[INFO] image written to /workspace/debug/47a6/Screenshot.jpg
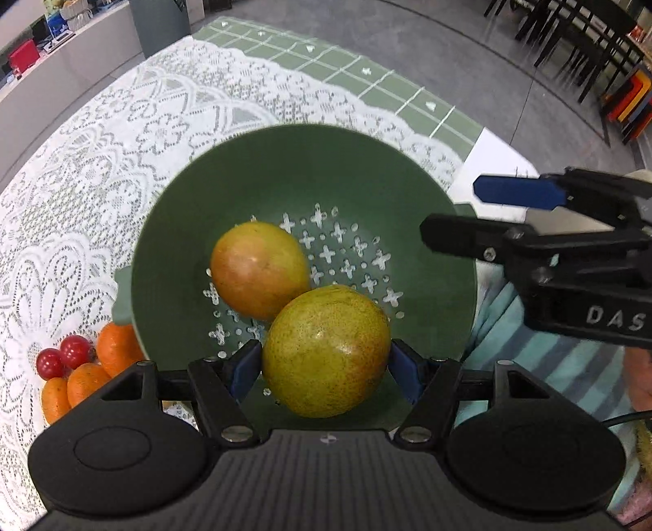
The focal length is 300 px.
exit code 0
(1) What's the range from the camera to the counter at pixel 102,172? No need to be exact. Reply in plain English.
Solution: The estimated depth of the counter at pixel 102,172 from the camera is 259 millimeters.
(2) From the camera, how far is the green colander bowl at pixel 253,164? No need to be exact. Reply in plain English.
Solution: The green colander bowl at pixel 253,164 lies at roughly 197 millimeters from the camera.
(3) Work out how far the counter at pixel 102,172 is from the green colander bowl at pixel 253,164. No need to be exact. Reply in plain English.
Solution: The segment joining the counter at pixel 102,172 and the green colander bowl at pixel 253,164 has a length of 214 millimeters.
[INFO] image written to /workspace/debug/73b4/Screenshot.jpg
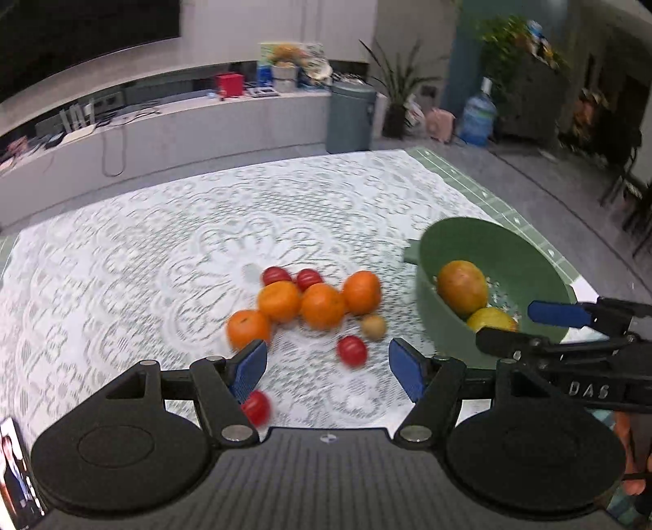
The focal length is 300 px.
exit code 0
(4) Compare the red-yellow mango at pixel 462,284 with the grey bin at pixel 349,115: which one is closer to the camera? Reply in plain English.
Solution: In the depth comparison of the red-yellow mango at pixel 462,284 and the grey bin at pixel 349,115, the closer one is the red-yellow mango.
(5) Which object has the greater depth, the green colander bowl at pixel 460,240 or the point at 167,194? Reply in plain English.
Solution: Of the green colander bowl at pixel 460,240 and the point at 167,194, the one with the larger depth is the point at 167,194.
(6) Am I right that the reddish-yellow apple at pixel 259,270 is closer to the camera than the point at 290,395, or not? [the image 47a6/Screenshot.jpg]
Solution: no
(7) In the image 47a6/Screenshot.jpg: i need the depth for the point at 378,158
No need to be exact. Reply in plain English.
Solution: The distance from the camera to the point at 378,158 is 198 millimeters.
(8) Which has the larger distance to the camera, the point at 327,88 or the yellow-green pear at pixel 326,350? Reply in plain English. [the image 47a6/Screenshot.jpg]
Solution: Comparing the yellow-green pear at pixel 326,350 and the point at 327,88, the more distant object is the point at 327,88.
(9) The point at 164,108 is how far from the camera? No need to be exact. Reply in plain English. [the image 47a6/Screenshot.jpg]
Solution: The range from the camera to the point at 164,108 is 297 millimeters.
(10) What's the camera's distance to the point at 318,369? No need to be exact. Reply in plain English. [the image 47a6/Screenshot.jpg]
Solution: The point at 318,369 has a depth from the camera of 124 millimeters.
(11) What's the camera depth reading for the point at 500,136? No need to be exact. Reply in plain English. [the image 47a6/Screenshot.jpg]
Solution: The distance between the lens and the point at 500,136 is 962 millimeters.
